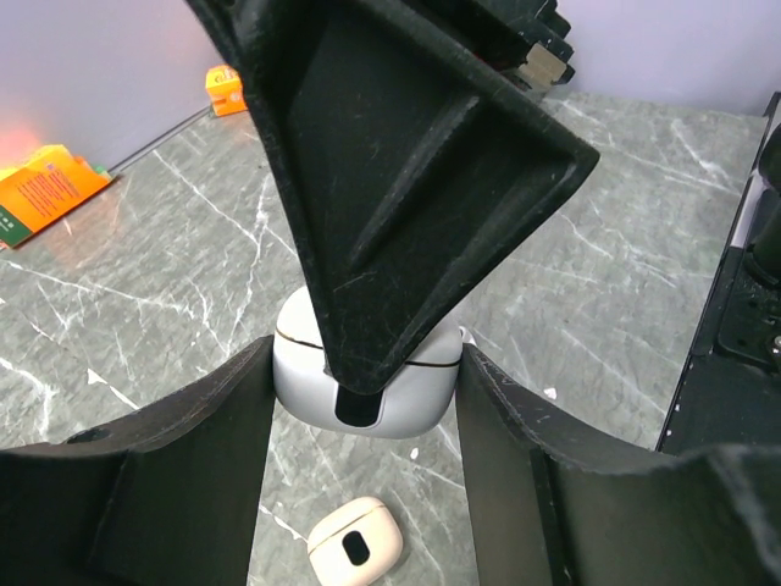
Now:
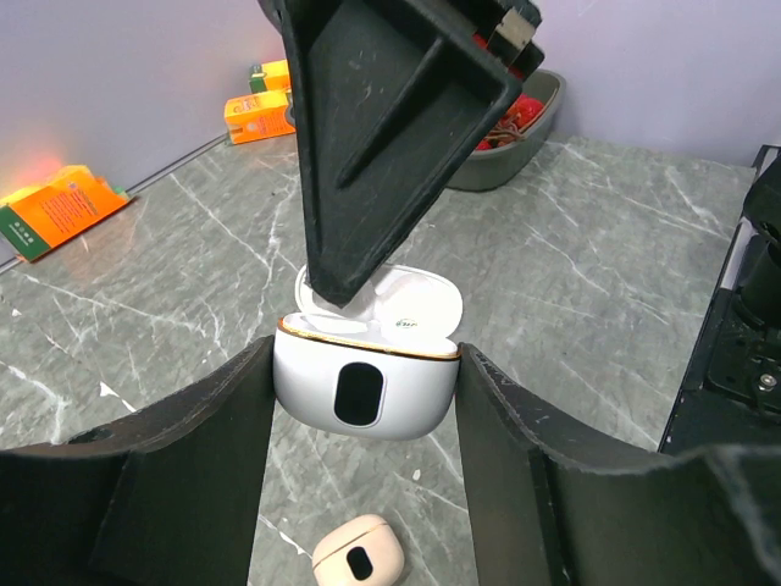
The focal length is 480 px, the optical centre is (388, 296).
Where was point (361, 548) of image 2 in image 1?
[358, 533]
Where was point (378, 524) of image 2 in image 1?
[375, 506]
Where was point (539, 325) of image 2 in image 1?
[540, 292]
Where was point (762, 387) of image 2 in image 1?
[775, 350]
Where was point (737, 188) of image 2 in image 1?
[748, 140]
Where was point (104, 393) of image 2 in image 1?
[92, 381]
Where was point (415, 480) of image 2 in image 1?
[413, 459]
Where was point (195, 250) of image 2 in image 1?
[181, 229]
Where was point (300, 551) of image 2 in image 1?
[296, 536]
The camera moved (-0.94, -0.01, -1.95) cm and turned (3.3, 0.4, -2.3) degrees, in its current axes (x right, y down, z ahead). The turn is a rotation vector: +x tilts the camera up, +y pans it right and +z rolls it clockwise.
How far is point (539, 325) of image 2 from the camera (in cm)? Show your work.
Same point in image 1: (540, 292)
Lens distortion: small
Without the rotation = (540, 292) rotated by (-3.3, -0.4, 2.3) degrees = (536, 326)
Shift in x = 536 - 539 = -3 px, too small to triangulate
Estimated depth ~ 42.4 cm
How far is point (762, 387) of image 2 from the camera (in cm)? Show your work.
Same point in image 1: (775, 350)
Lens distortion: small
Without the rotation = (775, 350) rotated by (-3.3, -0.4, 2.3) degrees = (770, 393)
Shift in x = 770 - 762 = 8 px, too small to triangulate
Estimated depth ~ 34.2 cm
